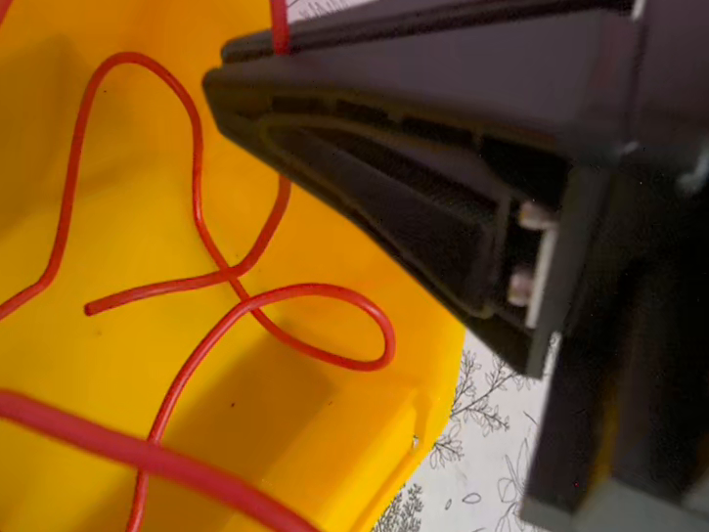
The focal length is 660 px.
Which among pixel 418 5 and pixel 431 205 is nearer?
pixel 418 5

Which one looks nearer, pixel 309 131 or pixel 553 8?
pixel 553 8

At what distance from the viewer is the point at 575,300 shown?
99 millimetres

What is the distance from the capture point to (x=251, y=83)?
0.115 metres

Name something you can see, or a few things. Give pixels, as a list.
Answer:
- red cable (172, 461)

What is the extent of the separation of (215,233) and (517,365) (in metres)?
0.124

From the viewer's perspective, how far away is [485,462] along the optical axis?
0.260 m

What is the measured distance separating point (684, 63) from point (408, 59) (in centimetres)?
3.9

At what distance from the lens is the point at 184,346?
20.6 cm

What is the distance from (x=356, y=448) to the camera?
18.7cm

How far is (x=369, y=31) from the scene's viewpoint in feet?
0.353

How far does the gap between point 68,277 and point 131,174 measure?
35mm

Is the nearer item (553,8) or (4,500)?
(553,8)

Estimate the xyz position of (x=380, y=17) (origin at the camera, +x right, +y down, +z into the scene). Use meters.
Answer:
(0.004, -0.039, 0.106)

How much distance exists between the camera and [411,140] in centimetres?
9.9

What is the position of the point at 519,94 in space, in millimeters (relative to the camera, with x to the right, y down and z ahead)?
(21, -21, 83)

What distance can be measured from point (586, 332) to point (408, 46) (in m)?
0.051

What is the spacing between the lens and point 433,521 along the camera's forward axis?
243 mm
